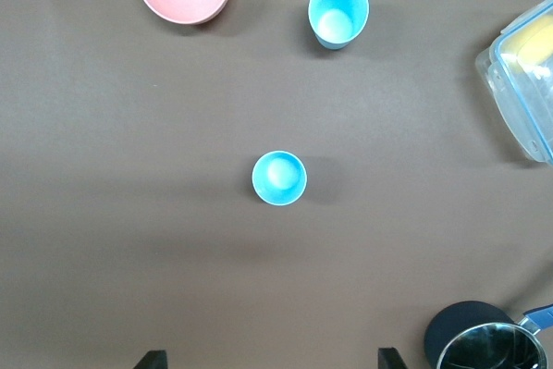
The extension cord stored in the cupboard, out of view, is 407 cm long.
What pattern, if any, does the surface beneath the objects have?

No pattern; it is plain.

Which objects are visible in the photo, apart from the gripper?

Two blue cups, a pink bowl or dish, a clear lidded container and a dark metal vessel with a handle.

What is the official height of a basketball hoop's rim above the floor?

The rim of a regulation basketball hoop is 10 feet, or about 3.05 metres, above the floor.

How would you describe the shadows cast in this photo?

Soft and diffuse.

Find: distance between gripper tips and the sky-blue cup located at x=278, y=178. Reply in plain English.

Distance is 43.6 cm.

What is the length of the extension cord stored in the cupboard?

The extension cord is 407 cm long.

